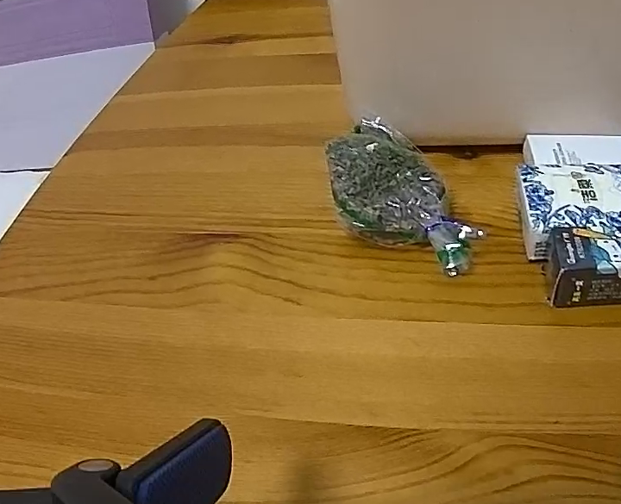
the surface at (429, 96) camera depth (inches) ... 11.7
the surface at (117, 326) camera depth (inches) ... 10.6
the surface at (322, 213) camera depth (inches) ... 11.9
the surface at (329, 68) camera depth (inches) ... 16.6
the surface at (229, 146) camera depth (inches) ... 14.3
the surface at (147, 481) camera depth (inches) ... 4.4
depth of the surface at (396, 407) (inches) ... 8.5
